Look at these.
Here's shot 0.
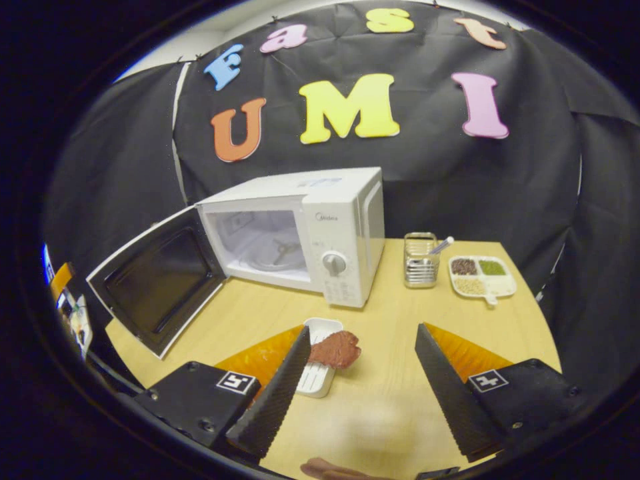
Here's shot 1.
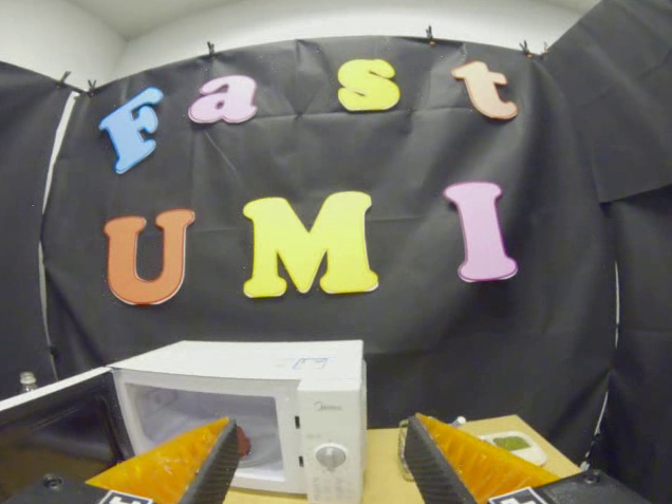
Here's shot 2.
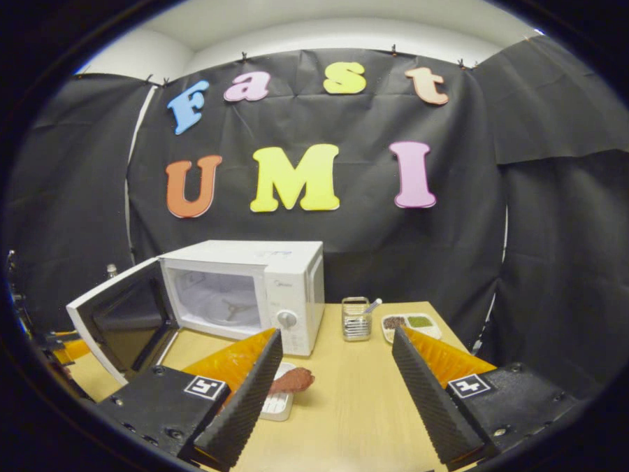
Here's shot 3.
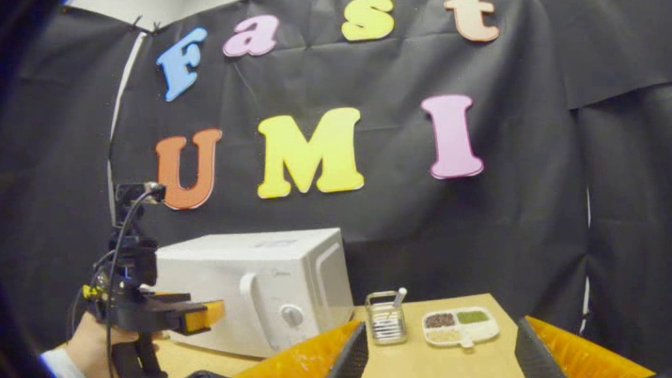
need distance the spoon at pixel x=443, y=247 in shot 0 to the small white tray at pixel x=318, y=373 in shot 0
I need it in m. 0.34
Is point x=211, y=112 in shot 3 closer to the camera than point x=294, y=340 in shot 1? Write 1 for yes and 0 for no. 0
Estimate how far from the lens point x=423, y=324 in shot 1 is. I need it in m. 0.82
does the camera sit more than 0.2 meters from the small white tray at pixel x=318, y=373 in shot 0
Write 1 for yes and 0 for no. 1
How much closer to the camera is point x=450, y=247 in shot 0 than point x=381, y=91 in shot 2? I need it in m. 0.21
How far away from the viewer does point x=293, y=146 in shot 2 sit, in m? 0.85
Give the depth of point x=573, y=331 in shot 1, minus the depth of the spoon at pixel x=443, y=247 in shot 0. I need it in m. 0.40
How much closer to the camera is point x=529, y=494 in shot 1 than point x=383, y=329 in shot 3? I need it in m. 0.52
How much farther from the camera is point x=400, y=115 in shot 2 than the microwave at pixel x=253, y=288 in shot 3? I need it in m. 0.28
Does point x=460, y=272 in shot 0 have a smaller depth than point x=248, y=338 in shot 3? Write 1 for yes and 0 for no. 1
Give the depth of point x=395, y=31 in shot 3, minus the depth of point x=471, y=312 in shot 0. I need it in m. 0.64
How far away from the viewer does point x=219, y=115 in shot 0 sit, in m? 0.74
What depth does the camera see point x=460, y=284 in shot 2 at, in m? 0.78
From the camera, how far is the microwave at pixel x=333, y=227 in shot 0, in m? 0.33
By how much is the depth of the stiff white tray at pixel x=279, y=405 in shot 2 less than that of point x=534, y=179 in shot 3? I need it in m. 0.52
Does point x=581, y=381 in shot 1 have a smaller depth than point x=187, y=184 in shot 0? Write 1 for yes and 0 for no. 1
